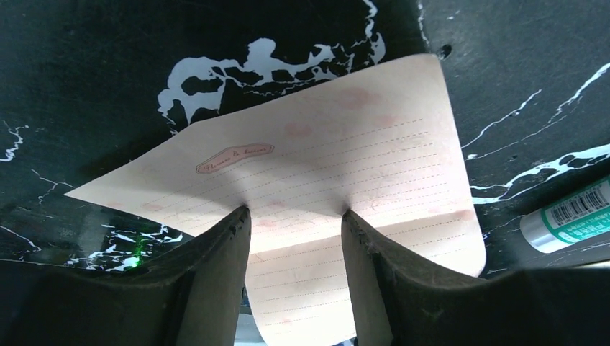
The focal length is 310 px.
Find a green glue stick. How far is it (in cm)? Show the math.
Location: (572, 220)
Endpoints: (562, 198), (581, 239)
Size in the image = sqrt((581 - 562)**2 + (239 - 198)**2) = 45 px
True size ~ 1.9 cm
Depth = focal length * true size / size in the image = 310 * 1.9 / 45 = 13.1 cm
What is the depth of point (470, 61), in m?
0.080
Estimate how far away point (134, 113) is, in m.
0.094
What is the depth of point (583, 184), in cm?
13.3
